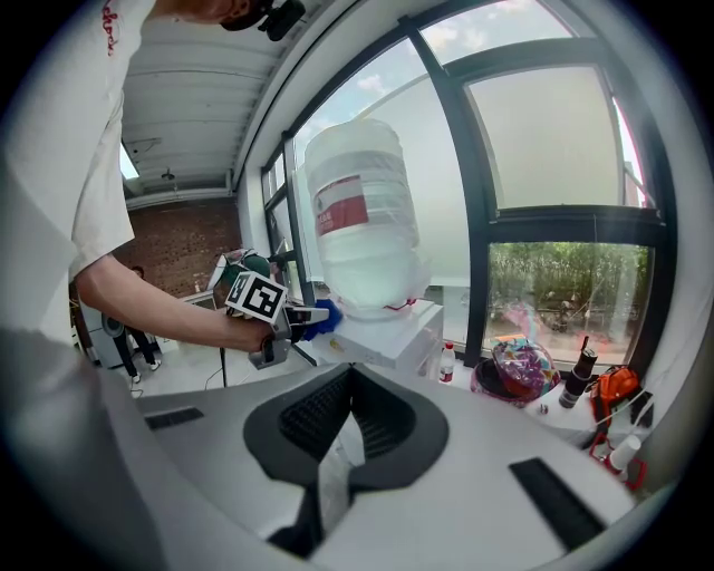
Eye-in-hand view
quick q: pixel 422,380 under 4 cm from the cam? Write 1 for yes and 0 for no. 0
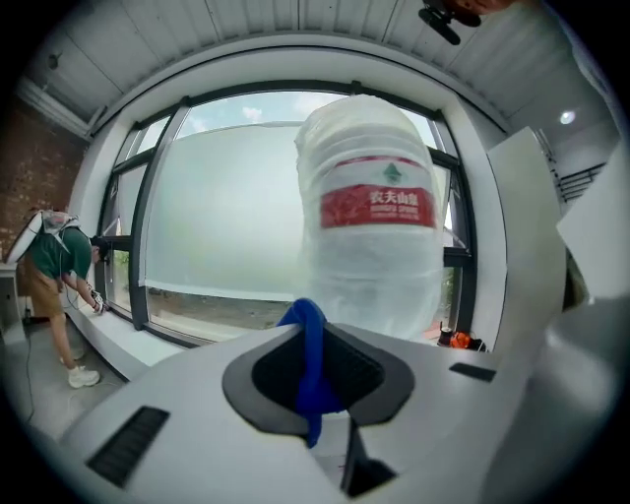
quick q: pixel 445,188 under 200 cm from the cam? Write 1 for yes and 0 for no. 1
